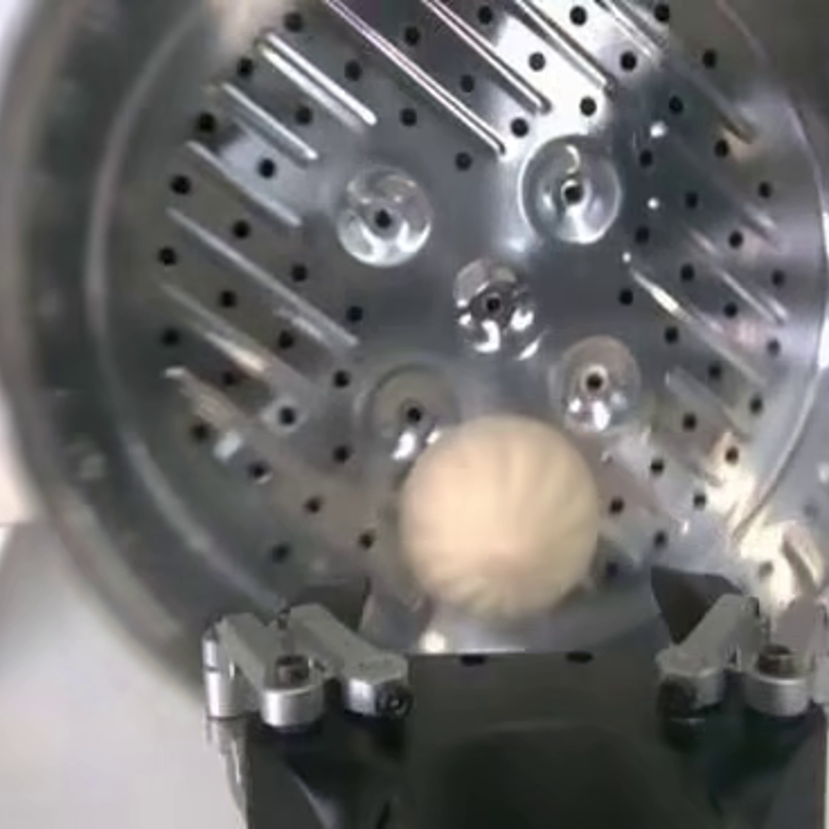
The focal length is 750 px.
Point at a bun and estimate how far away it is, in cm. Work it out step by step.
Location: (496, 523)
Edges: (498, 415), (498, 618)
Apparent size = 618 - 415 = 203 px
True size ≈ 7.1 cm
Distance from the camera = focal length × true size / apparent size = 750 × 7.1 / 203 = 26.2 cm
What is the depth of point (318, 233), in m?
0.270
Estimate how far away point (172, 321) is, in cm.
26.6
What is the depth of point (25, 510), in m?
0.219
